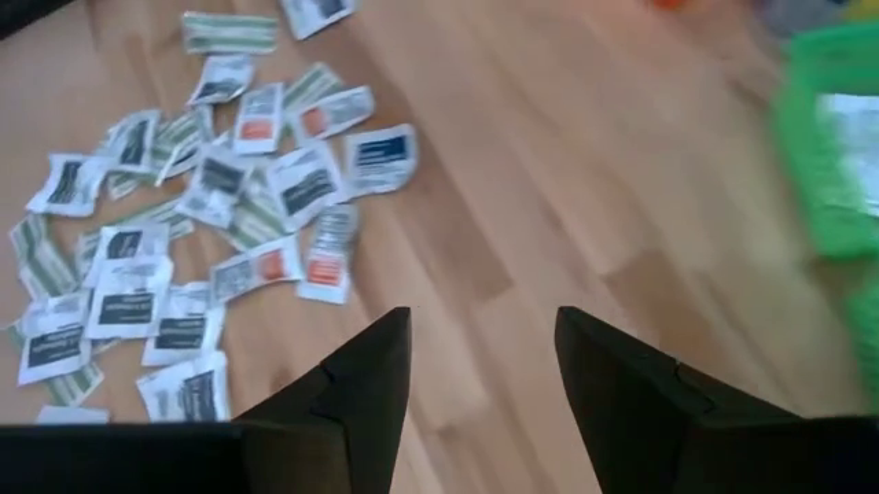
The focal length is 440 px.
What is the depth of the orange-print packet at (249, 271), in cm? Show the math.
Physical span ~ 6.2 cm
Opposite edges: (211, 284), (298, 256)
Span in pixels = sqrt((298 - 211)**2 + (284 - 256)**2) = 91 px
Distance from the camera = focal length * physical span / span in pixels = 440 * 6.2 / 91 = 30.0 cm
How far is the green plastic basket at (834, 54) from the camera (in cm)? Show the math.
Physical span ~ 11.1 cm
Opposite edges: (826, 29), (826, 255)
Span in pixels = 255 - 29 = 226 px
Distance from the camera = focal length * physical span / span in pixels = 440 * 11.1 / 226 = 21.6 cm
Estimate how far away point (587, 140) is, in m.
0.281
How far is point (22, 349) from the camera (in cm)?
30.6
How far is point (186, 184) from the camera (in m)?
0.326
